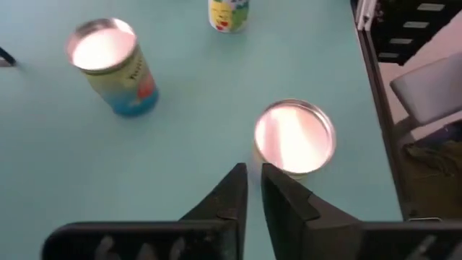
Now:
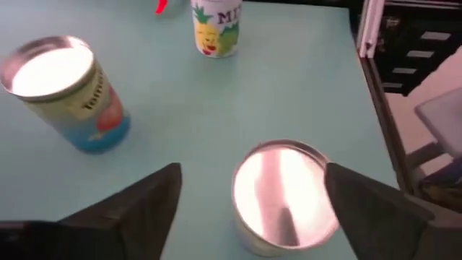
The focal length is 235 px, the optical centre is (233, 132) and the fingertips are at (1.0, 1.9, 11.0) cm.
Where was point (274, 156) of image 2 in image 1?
[285, 112]
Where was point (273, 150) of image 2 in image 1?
[284, 108]
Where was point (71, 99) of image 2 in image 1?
[120, 71]
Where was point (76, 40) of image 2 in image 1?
[121, 22]
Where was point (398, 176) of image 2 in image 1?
[384, 136]
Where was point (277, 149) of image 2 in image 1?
[287, 107]
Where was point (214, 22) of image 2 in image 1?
[228, 1]
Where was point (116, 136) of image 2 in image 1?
[149, 102]
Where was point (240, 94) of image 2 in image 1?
[250, 65]
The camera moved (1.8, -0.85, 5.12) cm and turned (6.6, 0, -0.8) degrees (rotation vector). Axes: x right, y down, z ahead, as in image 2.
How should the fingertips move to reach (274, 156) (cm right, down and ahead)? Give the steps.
In image 1: (285, 112)
Lens distortion: small
Corrected for the turn = (285, 112) rotated by (-6.6, 0, 0.8) degrees = (285, 140)
Shift in y = 140 - 156 = -16 px
Pixels from centre = 140 - 132 = 8 px
Depth = (focal length × move down - pixels from centre × move ahead) / shift = (235 × (-0.85) - 8 × 5.12) / (-16) = (-199.75 - 40.96) / (-16) = -240.71 / (-16) = 15.0 cm
Right of the camera = (x - centre x) × depth / focal length = (274 - 233) × 15.0 / 235 = 2.6 cm
Down from the camera = (y - centre y) × depth / focal length = (156 - 132) × 15.0 / 235 = 1.5 cm
From the fingertips = (right, down, depth) - fingertips = (2.6, 1.5, 15.0) - (1.0, 1.9, 11.0) = (1.6, -0.4, 4.0) cm
Between the fingers? no
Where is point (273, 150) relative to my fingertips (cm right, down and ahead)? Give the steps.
In image 1: (284, 108)
Lens distortion: small
Corrected for the turn = (284, 108) rotated by (-6.6, 0, 0.8) degrees = (284, 136)
Shift in y = 136 - 150 = -14 px
Pixels from centre = 136 - 132 = 4 px
Depth = (focal length × move down - pixels from centre × move ahead) / shift = (235 × (-0.85) - 4 × 5.12) / (-14) = (-199.75 - 20.48) / (-14) = -220.23 / (-14) = 15.7 cm
Right of the camera = (x - centre x) × depth / focal length = (273 - 233) × 15.7 / 235 = 2.7 cm
Down from the camera = (y - centre y) × depth / focal length = (150 - 132) × 15.7 / 235 = 1.2 cm
From the fingertips = (right, down, depth) - fingertips = (2.7, 1.2, 15.7) - (1.0, 1.9, 11.0) = (1.7, -0.7, 4.7) cm
Between the fingers? no
